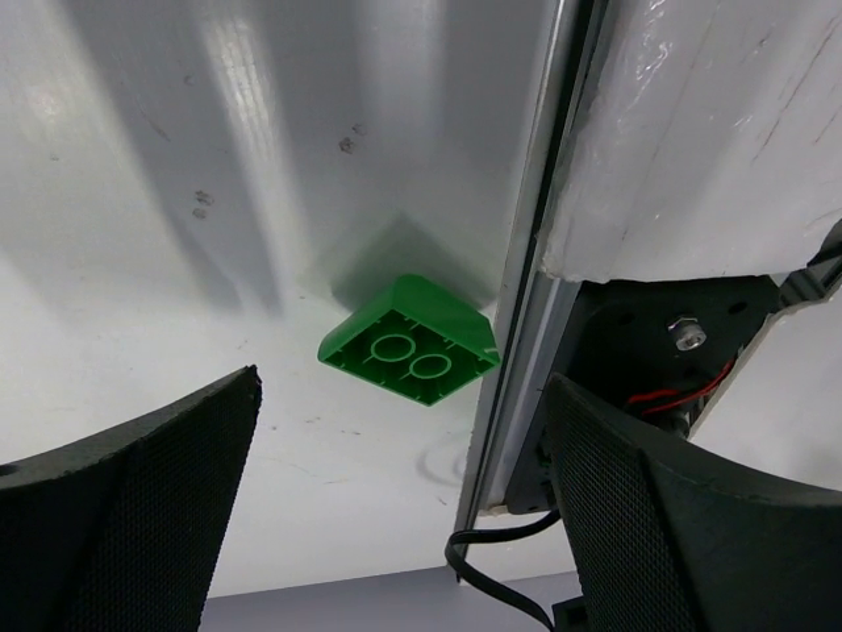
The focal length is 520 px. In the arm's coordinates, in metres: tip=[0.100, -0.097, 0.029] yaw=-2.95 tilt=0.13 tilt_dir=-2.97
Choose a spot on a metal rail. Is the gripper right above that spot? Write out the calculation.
Metal rail: pixel (526, 316)
Where the gripper would land: (396, 359)
Error right in the picture ≈ 0.048 m
Error up in the picture ≈ -0.014 m, after correcting for the viewing angle (in raw pixels, the point is above the landing spot)
Picture right, in the arm's axes = (cos(yaw), sin(yaw)) = (cos(-2.95), sin(-2.95)) = (-0.982, -0.190)
Picture up, in the arm's axes = (-sin(yaw), cos(yaw)) = (0.190, -0.982)
Move = error right * picture right + error up * picture up = 0.048 * (-0.982, -0.190) + (-0.014) * (0.190, -0.982) = (-0.050, 0.005) m
Target = tip + move = (0.100, -0.097) + (-0.050, 0.005) = (0.050, -0.092) m
Distance to move = sqrt((-0.050)^2 + 0.005^2) = 0.050 m
Lined up (within 0.02 m)? 0.050 >= 0.02, so no
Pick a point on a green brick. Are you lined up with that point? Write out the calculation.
Green brick: pixel (411, 349)
Where the gripper would land: (396, 359)
Error right in the picture ≈ 0.004 m
Error up in the picture ≈ 0.005 m
Picture right, in the arm's axes = (cos(yaw), sin(yaw)) = (cos(-2.95), sin(-2.95)) = (-0.982, -0.190)
Picture up, in the arm's axes = (-sin(yaw), cos(yaw)) = (0.190, -0.982)
Move = error right * picture right + error up * picture up = 0.004 * (-0.982, -0.190) + 0.005 * (0.190, -0.982) = (-0.003, -0.006) m
Target = tip + move = (0.100, -0.097) + (-0.003, -0.006) = (0.097, -0.103) m
Distance to move = sqrt((-0.003)^2 + (-0.006)^2) = 0.007 m
Lined up (within 0.02 m)? 0.007 < 0.02, so yes
